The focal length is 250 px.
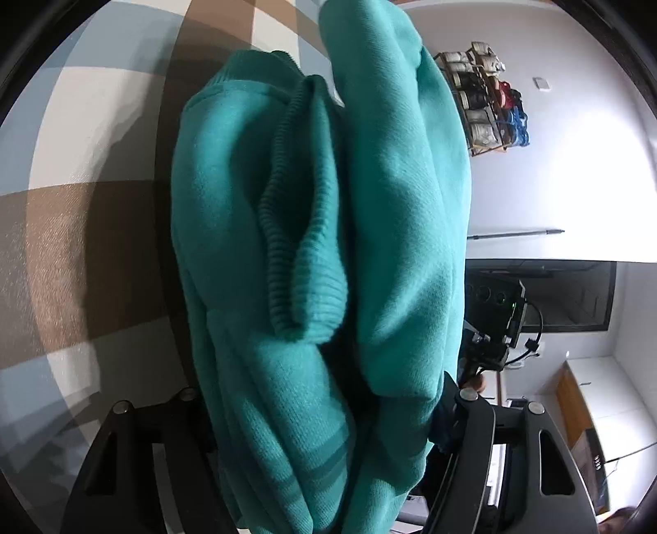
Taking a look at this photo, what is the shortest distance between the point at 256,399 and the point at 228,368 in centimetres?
1.1

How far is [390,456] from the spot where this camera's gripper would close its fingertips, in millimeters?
66

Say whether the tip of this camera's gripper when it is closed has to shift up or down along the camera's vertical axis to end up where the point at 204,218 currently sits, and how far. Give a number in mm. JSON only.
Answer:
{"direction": "up", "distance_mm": 51}

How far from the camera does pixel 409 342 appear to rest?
0.223 ft

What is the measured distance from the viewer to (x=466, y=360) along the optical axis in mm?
342

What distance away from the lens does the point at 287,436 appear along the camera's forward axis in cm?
6.0

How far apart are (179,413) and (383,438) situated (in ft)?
0.247

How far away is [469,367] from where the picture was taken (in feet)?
1.091

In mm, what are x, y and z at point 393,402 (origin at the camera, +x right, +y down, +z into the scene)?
(21, 38, 73)

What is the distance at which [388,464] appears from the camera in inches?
2.94

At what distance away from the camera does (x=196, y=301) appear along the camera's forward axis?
0.065 m

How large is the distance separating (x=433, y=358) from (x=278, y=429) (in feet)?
0.160

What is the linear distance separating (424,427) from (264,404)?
55 millimetres

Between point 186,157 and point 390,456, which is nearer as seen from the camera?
point 186,157

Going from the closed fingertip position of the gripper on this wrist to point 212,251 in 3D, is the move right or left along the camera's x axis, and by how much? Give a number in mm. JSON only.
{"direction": "left", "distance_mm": 29}

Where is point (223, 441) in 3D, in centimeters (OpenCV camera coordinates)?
(-3.5, 5.3, 6.7)

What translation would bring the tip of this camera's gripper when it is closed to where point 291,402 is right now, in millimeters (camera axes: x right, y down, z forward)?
(-9, -4, -71)

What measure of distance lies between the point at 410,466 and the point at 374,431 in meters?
0.021

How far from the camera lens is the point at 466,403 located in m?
0.076

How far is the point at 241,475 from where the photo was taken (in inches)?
2.66

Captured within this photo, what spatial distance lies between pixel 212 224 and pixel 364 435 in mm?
83

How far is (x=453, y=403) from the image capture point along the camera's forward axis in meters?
0.079

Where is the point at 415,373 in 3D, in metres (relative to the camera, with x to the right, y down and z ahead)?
(0.025, 0.026, 0.067)
